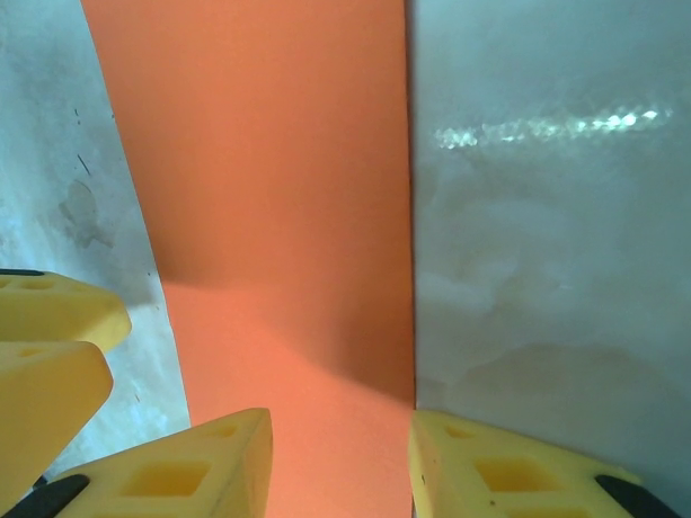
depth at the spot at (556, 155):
6.0 centimeters
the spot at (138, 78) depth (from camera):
11.8 centimeters
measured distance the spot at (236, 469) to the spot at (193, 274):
7.4 centimeters
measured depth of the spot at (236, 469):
6.6 centimeters
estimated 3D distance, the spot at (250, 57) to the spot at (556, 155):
6.2 centimeters
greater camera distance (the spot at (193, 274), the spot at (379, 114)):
the spot at (193, 274)
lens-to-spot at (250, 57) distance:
9.0 centimeters
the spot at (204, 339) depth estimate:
13.6 centimeters
